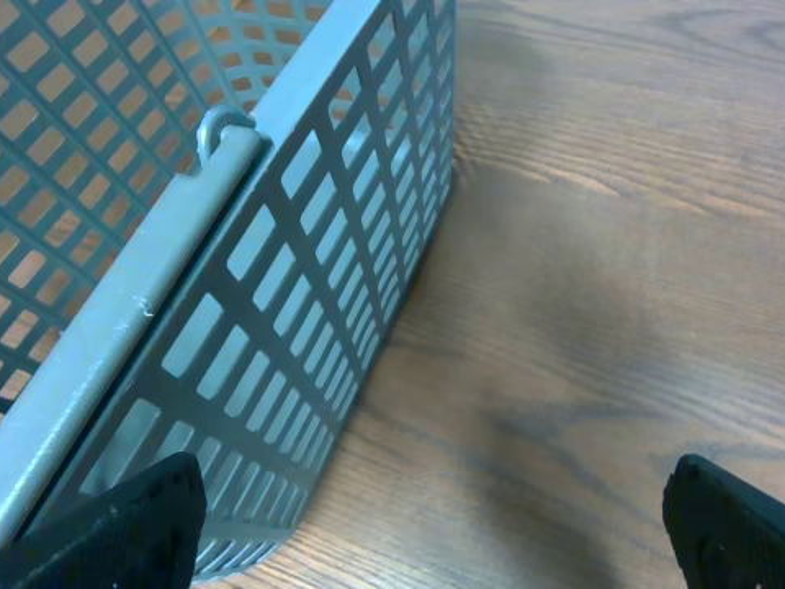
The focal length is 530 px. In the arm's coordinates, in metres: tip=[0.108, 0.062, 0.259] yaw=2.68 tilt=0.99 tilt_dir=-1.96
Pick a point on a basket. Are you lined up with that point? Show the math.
Basket: at (185, 296)
Where the gripper would land, going straight down: (473, 572)
Error right in the image: about -0.058 m
Error up in the image: about 0.044 m
Image right, in the arm's axes = (cos(yaw), sin(yaw)) = (cos(2.68), sin(2.68)) = (-0.895, 0.445)
Image up, in the arm's axes = (-sin(yaw), cos(yaw)) = (-0.445, -0.895)
Move = error right * image right + error up * image up = -0.058 * (-0.895, 0.445) + 0.044 * (-0.445, -0.895) = (0.032, -0.065) m
New position = tip + move = (0.108, 0.062) + (0.032, -0.065) = (0.140, -0.003) m
Length of the move = sqrt(0.032^2 + (-0.065)^2) = 0.072 m
Lined up (within 0.02 m)? 0.072 >= 0.02, so no
